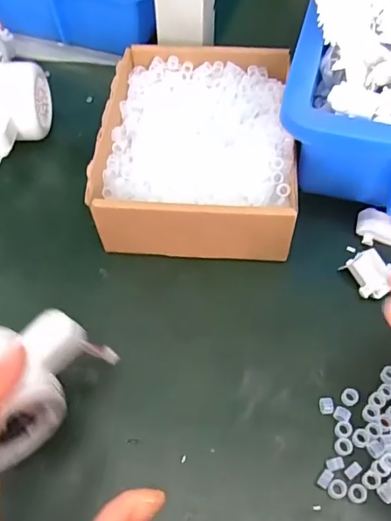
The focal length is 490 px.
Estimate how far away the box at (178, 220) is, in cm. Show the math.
Opposite edges: (190, 46), (190, 258)
Real span ≈ 15.7 cm
Span in pixels = 258 - 46 = 212 px
Depth = focal length * real span / span in pixels = 490 * 15.7 / 212 = 36.3 cm
